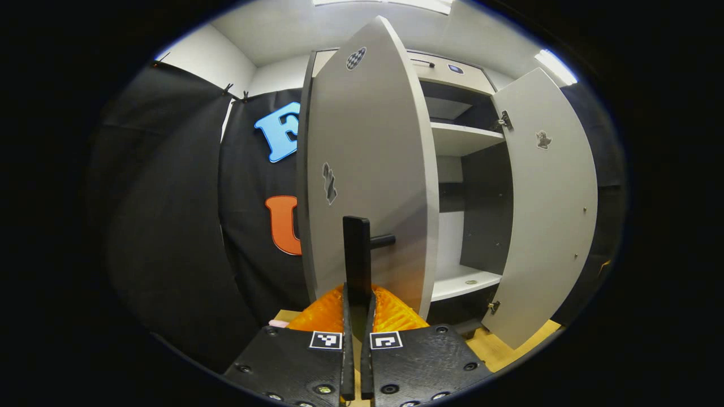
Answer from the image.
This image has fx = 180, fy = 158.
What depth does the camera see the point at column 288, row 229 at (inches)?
26.4 inches
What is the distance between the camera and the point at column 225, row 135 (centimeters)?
63.1 centimeters
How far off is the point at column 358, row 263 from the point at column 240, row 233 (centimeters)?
75.5 centimeters
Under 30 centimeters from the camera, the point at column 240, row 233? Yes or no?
no
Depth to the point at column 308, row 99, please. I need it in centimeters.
26.4 centimeters
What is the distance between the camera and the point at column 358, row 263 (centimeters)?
12.0 centimeters
